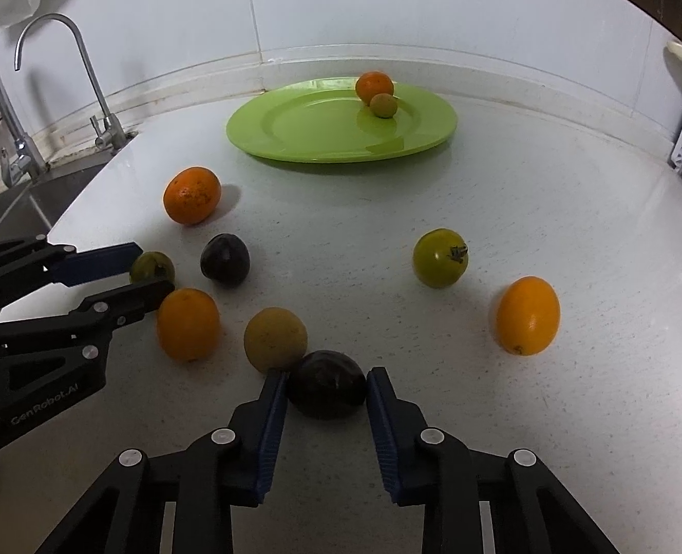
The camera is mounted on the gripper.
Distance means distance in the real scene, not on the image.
Q: What's the length of the vector from point (251, 215) to point (261, 415)?
A: 14.6 centimeters
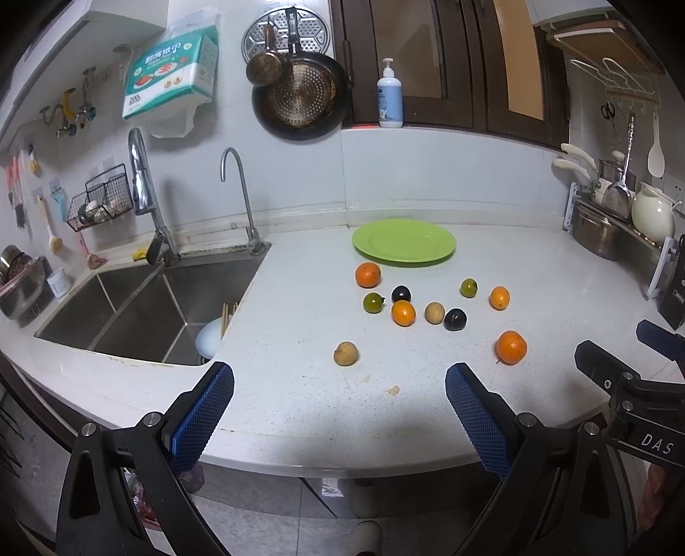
Q: What's the length of the vector from point (427, 368) to point (257, 159)?
A: 58.3 centimeters
